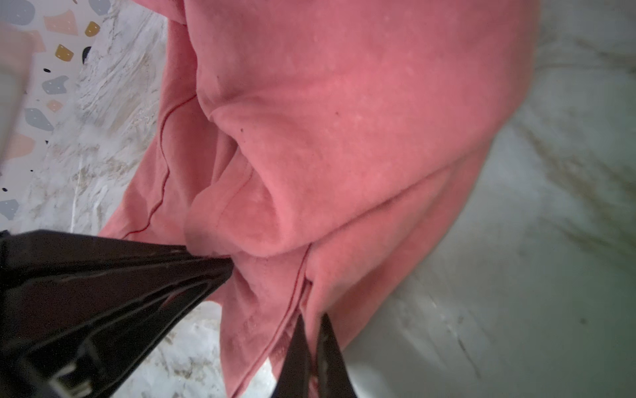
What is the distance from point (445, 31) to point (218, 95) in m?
0.11

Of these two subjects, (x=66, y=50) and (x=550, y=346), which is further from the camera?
(x=66, y=50)

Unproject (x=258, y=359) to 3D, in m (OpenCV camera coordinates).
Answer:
(-0.025, 0.070, 0.102)

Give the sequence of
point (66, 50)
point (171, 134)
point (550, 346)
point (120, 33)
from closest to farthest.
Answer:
point (550, 346)
point (171, 134)
point (120, 33)
point (66, 50)

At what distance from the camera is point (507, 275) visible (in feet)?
0.28

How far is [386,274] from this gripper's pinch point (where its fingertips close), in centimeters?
3.8

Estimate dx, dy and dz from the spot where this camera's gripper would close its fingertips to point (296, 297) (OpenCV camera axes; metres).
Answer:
(-0.006, -0.010, 0.002)

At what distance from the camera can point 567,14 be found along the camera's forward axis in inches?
3.61

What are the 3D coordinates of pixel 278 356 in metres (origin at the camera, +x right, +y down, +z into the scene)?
(-0.016, 0.069, 0.103)

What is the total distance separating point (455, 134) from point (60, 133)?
0.52 metres

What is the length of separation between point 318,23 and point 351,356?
141 mm

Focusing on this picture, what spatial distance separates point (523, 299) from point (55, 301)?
15.5cm

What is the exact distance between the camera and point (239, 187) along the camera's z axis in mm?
105

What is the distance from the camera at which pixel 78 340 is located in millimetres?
72

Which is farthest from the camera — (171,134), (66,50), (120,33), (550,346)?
(66,50)

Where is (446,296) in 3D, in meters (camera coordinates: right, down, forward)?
(0.054, 0.038, 0.091)

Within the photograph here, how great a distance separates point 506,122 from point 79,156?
436 mm

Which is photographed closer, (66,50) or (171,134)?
(171,134)

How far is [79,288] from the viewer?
7.4 centimetres

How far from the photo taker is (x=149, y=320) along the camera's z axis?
105 mm

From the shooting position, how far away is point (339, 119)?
3.81 inches

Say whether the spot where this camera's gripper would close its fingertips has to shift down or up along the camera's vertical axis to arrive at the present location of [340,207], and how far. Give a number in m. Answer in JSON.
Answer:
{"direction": "up", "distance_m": 0.047}

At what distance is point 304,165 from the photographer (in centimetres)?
9.1

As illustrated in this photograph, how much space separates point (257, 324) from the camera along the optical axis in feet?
0.35

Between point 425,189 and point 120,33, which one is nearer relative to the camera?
point 425,189

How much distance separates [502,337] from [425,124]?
0.08 m

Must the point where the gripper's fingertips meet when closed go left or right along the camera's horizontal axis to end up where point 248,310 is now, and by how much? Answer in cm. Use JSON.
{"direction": "left", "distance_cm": 3.3}
